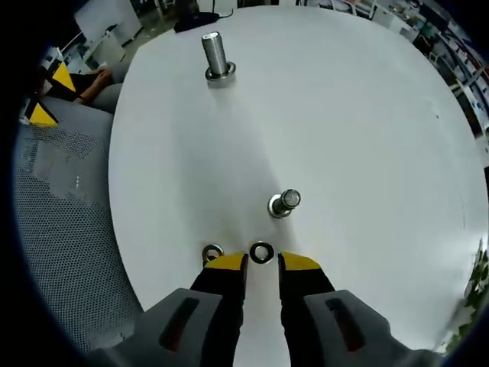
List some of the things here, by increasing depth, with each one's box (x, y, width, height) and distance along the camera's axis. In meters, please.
- silver metal bolt: [268, 189, 33, 30]; 0.115 m
- metal ring: [202, 244, 23, 21]; 0.124 m
- metal ring: [249, 242, 25, 23]; 0.124 m
- silver metal bolt: [202, 31, 33, 50]; 0.140 m
- metal ring: [205, 62, 31, 19]; 0.150 m

